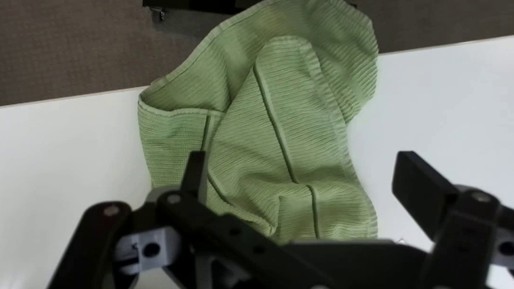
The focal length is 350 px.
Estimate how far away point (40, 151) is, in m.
0.41
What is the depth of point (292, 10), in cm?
41.1
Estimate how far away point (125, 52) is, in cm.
117.7
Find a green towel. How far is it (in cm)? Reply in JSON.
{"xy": [258, 102], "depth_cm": 36.7}
